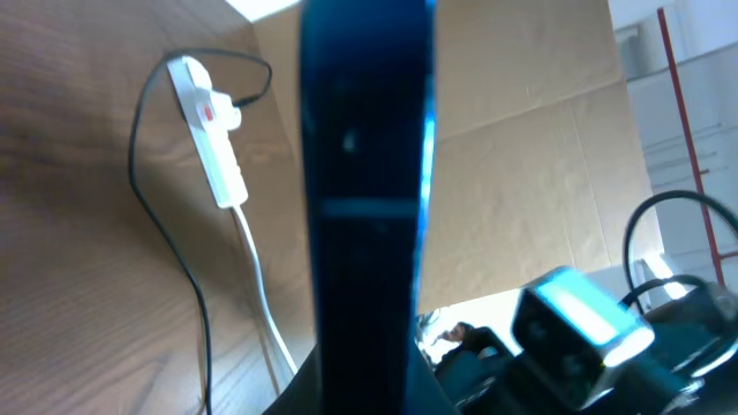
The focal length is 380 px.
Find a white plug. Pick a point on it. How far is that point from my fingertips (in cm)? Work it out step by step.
Where the fingertips would meet: at (367, 340), depth ≈ 9.5 cm
White plug: at (211, 113), depth ≈ 48.0 cm
Forward = object depth − fingertip depth = 48.0 − 9.5 = 38.5 cm
Right of the fingertips ≈ -20.5 cm
Down from the fingertips ≈ -15.5 cm
Distance = √(forward² + right² + down²) = √(38.5² + (-20.5)² + (-15.5)²) = 46.3 cm
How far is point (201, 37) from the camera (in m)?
0.619
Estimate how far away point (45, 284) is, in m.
0.262
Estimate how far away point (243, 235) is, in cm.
56.9
